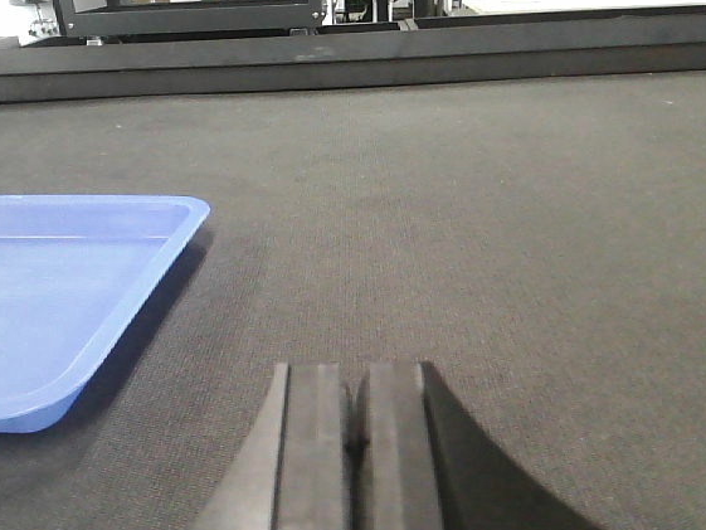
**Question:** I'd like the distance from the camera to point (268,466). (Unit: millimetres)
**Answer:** approx. 89 mm

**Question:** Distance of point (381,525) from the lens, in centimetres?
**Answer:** approx. 7.8 cm

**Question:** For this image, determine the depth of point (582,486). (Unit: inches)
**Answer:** approx. 10.6 in

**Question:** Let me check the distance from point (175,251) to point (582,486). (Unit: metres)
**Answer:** approx. 0.284 m

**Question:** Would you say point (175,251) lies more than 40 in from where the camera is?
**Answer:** no

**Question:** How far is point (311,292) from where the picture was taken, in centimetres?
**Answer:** approx. 42.2 cm

